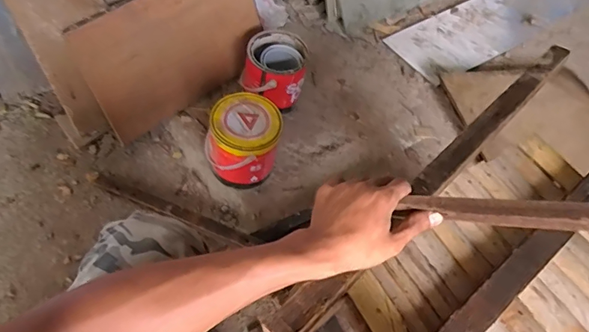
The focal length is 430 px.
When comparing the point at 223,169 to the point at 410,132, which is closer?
the point at 223,169

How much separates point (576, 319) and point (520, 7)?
4.262 feet

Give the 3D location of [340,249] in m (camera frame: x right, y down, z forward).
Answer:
(0.043, 0.080, 0.434)

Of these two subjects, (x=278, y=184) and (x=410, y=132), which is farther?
(x=410, y=132)

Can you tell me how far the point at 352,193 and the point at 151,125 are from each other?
72.5 centimetres

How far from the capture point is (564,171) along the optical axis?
2.073 feet

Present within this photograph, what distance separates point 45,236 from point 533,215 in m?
0.86

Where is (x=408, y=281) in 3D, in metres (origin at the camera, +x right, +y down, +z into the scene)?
(0.123, 0.127, 0.506)

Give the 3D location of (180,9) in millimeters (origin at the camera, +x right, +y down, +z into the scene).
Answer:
(-259, -355, 935)

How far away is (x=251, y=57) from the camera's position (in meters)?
0.99

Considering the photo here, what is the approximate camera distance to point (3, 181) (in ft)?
3.02

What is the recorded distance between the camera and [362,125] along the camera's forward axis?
1.14m

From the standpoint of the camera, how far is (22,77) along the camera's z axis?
0.96m

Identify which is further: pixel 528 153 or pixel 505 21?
pixel 505 21

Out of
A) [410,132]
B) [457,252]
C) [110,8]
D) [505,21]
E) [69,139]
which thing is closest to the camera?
[457,252]

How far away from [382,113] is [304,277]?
813mm

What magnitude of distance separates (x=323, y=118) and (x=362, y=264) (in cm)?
71.3

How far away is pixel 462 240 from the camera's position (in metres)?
0.54

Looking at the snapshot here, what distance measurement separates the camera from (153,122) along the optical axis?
3.411 ft

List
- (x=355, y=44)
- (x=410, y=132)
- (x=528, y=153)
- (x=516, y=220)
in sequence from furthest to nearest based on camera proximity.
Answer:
1. (x=355, y=44)
2. (x=410, y=132)
3. (x=528, y=153)
4. (x=516, y=220)

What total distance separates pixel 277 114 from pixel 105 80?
0.38 m

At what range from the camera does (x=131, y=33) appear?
2.842 ft

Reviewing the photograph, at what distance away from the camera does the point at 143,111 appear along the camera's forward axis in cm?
100.6
